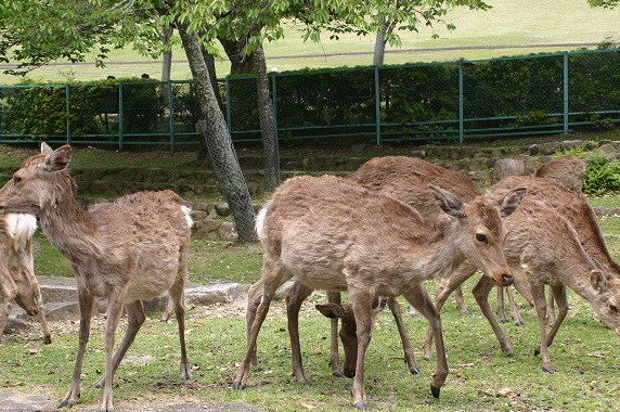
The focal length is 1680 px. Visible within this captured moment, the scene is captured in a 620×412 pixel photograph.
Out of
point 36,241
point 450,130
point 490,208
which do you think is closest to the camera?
point 490,208

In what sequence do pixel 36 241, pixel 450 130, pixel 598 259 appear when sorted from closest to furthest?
pixel 598 259 → pixel 36 241 → pixel 450 130

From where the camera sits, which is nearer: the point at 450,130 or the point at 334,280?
the point at 334,280

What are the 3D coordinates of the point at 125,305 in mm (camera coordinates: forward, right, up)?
(14442, -1593, -855)

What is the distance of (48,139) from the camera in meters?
44.5

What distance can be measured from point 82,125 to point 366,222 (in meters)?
31.2

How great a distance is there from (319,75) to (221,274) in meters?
15.5

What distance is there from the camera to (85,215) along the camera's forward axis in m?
13.1

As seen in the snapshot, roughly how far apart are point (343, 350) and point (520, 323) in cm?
257

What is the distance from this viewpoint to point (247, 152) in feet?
128

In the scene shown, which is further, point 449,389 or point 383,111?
point 383,111

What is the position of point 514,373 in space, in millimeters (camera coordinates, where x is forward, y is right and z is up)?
(13990, 1705, -1398)

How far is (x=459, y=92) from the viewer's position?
122 feet

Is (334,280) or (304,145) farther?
(304,145)

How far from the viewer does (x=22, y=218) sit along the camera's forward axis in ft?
58.6

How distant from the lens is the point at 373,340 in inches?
633

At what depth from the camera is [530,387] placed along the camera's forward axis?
13.2 m

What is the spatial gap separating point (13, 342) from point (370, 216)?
531cm

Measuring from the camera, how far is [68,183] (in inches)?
515

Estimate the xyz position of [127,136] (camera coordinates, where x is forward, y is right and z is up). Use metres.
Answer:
(42.39, -4.62, 1.77)

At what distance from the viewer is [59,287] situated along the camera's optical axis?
19.8m

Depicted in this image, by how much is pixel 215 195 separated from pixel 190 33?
36.8 ft

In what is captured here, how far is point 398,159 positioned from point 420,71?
65.9 feet
